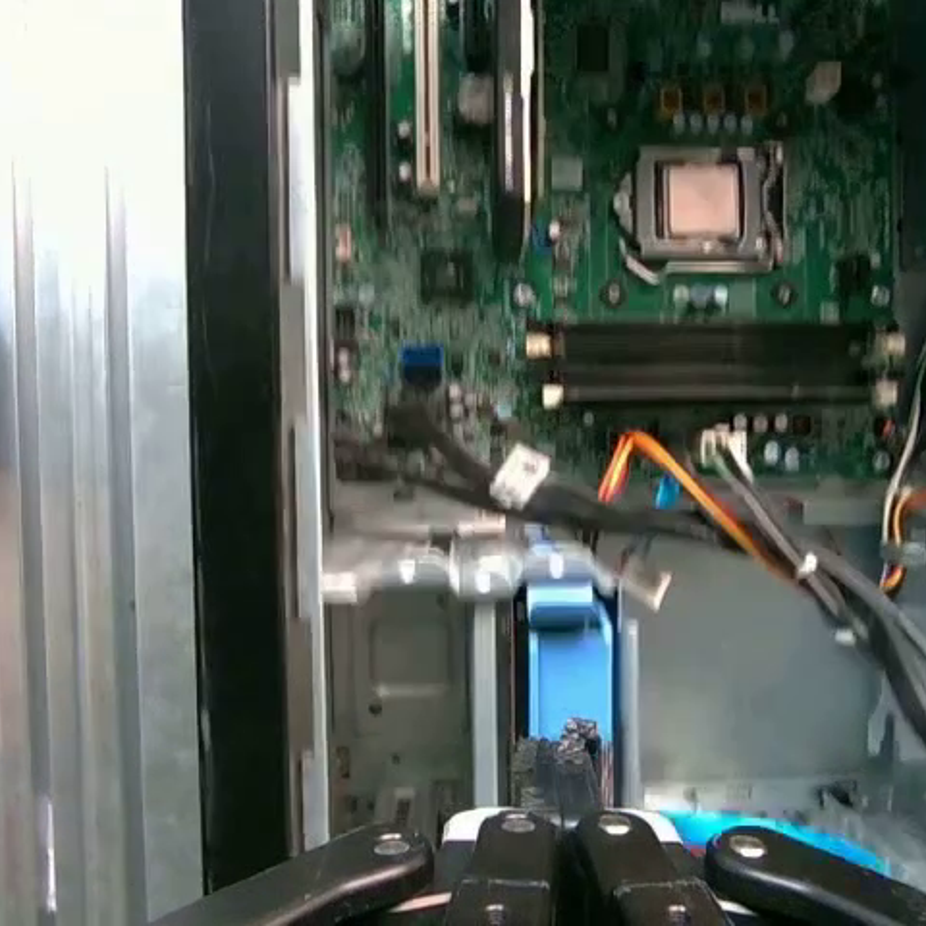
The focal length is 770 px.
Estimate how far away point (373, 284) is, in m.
0.319
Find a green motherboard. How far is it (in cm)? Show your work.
Location: (691, 226)
Endpoints: (330, 239), (894, 239)
Size in the image = 894 - 330 = 564 px
Actual size ≈ 24.4 cm
Depth = focal length * actual size / size in the image = 770 * 24.4 / 564 = 33.3 cm
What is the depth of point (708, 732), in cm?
35.3
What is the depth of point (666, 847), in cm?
11.3
